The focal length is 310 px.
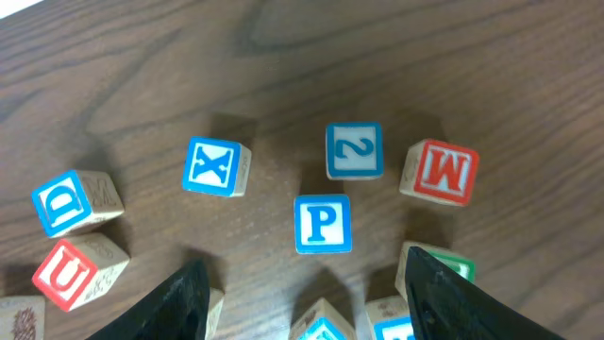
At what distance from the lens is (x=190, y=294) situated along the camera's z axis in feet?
0.267

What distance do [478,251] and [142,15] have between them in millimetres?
275

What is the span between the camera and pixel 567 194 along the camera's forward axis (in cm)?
18.7

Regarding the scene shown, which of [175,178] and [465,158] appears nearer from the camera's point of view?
[465,158]

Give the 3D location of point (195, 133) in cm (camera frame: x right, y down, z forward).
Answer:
(-7.0, -2.4, 20.6)

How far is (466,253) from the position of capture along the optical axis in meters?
0.188

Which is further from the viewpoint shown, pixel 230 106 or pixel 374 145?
pixel 230 106

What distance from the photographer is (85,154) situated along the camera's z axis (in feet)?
0.691

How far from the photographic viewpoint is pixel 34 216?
20.9cm

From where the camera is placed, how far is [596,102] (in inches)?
7.51

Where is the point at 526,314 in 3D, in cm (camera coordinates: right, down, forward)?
(13.7, 8.7, 18.2)

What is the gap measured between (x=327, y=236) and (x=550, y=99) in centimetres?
16.8

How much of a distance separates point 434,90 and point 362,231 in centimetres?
10.3

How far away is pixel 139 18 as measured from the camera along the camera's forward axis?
0.712 ft

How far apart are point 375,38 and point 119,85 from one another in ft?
0.589

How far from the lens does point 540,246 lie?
0.607 feet

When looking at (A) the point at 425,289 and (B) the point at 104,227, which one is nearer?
(A) the point at 425,289
